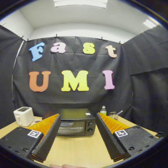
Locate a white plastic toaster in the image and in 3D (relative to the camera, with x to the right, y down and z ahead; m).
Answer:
(23, 115), at (-0.477, 0.290, 0.415)

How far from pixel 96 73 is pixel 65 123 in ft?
2.73

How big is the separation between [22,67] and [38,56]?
1.036ft

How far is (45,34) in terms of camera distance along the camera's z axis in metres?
1.01

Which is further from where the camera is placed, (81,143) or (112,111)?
(112,111)

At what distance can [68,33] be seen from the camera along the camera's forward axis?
1098 mm

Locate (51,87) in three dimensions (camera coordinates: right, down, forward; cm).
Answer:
(-40.5, 4.9, 88.4)

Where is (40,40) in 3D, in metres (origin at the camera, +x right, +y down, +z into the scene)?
(-0.727, -0.899, 0.951)

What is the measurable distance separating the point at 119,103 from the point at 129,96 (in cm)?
20.5

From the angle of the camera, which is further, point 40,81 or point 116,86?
point 116,86

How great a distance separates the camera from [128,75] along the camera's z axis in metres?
1.08

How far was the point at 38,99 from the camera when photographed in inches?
32.30

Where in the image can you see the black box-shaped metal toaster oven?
(76, 122)

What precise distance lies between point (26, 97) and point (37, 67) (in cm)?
49.6

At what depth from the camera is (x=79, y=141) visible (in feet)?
1.18

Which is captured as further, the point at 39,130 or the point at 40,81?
the point at 40,81

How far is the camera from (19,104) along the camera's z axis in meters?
0.74

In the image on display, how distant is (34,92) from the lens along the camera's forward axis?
0.82m

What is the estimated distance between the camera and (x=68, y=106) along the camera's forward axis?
877 millimetres
